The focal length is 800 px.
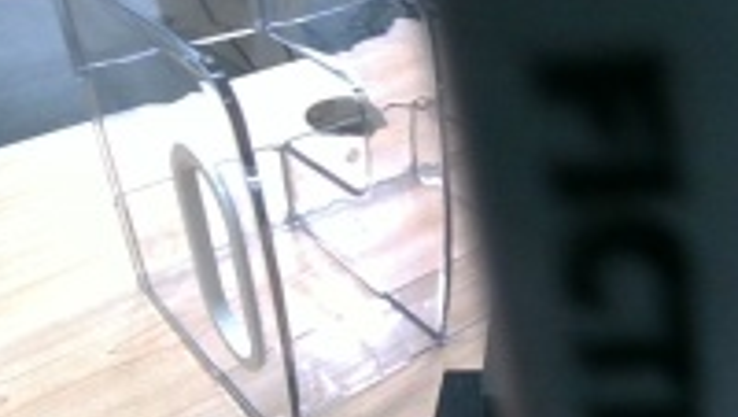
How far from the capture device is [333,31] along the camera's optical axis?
32.4 cm

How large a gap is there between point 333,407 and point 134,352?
0.284ft

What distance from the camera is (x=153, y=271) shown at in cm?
36.0

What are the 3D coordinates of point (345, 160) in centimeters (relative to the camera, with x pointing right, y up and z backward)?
(-1.0, 2.4, -42.7)

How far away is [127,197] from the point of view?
33.6cm

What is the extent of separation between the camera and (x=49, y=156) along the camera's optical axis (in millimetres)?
470

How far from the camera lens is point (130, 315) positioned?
360 mm

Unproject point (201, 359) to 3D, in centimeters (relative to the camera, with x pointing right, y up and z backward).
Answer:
(-6.5, -6.1, -33.4)

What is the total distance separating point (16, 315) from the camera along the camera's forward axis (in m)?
0.36

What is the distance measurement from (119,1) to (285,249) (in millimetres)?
159

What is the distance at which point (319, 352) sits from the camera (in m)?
0.33

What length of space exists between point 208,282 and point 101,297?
10.5 cm

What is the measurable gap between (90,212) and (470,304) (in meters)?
0.20

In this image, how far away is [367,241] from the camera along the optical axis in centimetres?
39.5

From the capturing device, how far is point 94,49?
29.6 cm

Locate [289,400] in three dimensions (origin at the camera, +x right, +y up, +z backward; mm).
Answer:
(-24, -61, -257)
